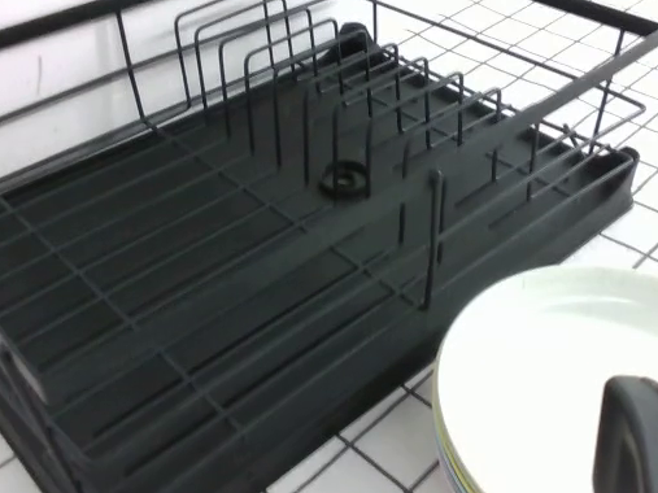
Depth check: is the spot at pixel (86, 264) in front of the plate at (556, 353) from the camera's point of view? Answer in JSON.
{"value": false}
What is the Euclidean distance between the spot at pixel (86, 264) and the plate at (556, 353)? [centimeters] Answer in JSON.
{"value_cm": 27.5}
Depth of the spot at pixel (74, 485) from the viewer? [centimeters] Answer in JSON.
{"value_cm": 33.4}
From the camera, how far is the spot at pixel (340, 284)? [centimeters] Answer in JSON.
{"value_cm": 45.6}
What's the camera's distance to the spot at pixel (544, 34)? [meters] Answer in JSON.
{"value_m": 0.721}
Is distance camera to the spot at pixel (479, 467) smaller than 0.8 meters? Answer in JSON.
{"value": true}
